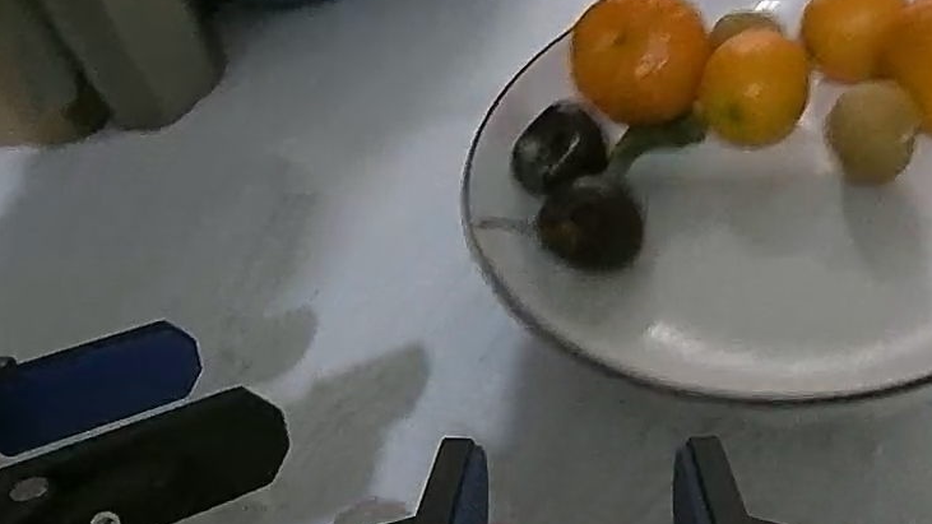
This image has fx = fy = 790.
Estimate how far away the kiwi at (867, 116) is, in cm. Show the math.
True span ≈ 2.6 cm
Edges: (851, 86), (899, 174)
Apparent span = √((899 - 851)² + (174 - 86)²) = 100 px
Depth = focal length · true span / apparent span = 790 · 2.6 / 100 = 20.5 cm
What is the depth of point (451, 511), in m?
0.10
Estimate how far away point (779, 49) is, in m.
0.21
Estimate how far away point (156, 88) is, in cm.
32.9
